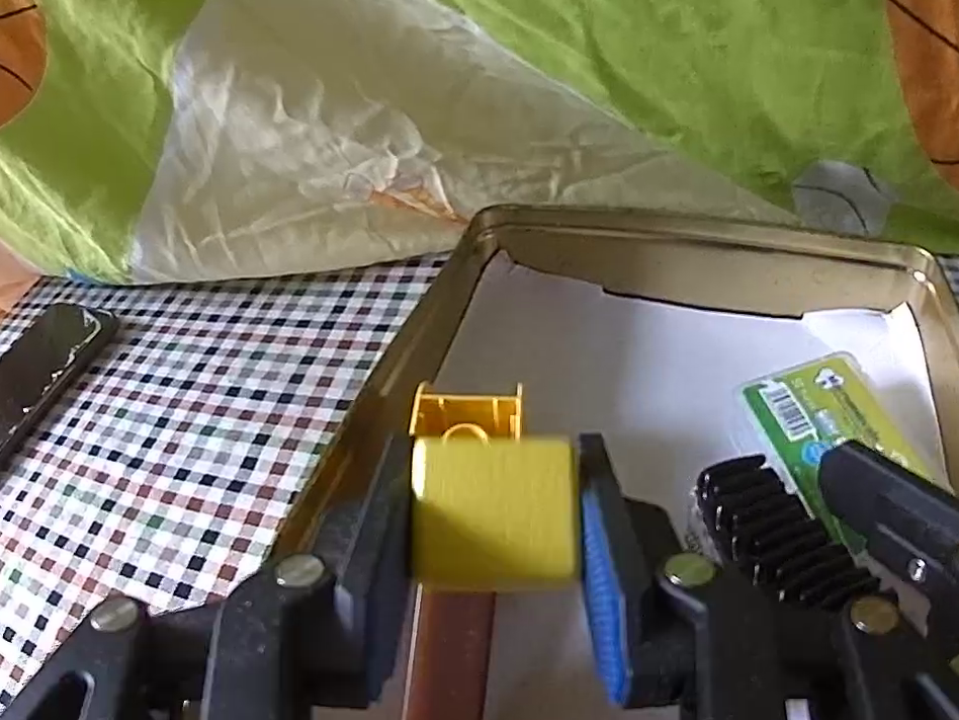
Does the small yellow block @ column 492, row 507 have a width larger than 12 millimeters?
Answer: yes
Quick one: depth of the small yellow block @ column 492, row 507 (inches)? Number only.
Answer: 3.8
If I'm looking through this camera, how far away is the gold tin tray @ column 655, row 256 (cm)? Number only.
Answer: 25.6
